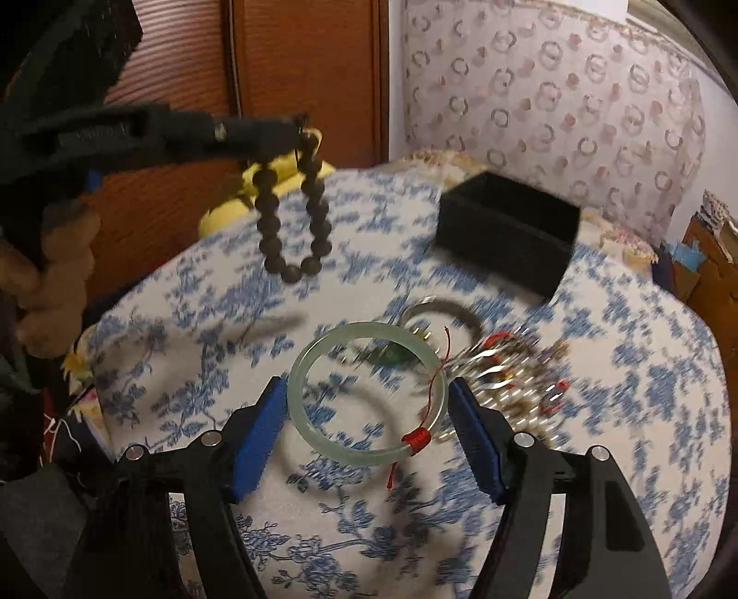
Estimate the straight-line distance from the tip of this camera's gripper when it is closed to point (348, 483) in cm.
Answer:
5.6

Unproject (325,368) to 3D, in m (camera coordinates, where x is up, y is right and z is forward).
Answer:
(-0.038, -0.028, 0.183)

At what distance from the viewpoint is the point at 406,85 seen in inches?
66.81

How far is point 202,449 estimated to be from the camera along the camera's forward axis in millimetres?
66

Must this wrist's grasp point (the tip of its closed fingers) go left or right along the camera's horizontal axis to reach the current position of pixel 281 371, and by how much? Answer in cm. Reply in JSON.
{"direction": "left", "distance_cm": 5.9}

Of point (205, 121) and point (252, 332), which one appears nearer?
point (205, 121)

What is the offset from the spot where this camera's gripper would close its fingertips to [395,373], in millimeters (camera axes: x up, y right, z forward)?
(-4, 17, 50)

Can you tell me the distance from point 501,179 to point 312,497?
360 millimetres

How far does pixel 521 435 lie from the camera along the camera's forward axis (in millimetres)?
72

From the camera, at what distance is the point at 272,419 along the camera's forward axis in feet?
0.314

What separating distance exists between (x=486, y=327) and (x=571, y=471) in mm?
152

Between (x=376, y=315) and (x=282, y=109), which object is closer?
(x=376, y=315)

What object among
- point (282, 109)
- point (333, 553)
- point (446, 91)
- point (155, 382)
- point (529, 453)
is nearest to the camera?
point (529, 453)

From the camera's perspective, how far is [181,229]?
2.305 ft

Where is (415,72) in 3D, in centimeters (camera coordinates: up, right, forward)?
(182.5, 36.7, 157.7)

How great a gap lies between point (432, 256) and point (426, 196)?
146 millimetres

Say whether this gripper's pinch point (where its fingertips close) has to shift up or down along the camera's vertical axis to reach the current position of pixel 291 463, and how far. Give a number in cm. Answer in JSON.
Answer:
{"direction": "down", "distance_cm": 4.9}

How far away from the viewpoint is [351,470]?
136 mm

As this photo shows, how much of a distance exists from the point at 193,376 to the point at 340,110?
1157mm

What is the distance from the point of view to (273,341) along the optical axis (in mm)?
199

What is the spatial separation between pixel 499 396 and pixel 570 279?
0.590 feet

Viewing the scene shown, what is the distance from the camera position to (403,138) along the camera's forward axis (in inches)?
80.85

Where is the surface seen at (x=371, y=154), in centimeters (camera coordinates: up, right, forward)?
(76.1, 1.8, 123.7)

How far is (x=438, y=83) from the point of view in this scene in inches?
61.34

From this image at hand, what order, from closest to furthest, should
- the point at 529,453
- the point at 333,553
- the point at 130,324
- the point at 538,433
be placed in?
the point at 529,453
the point at 333,553
the point at 538,433
the point at 130,324

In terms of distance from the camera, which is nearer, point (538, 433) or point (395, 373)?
point (538, 433)
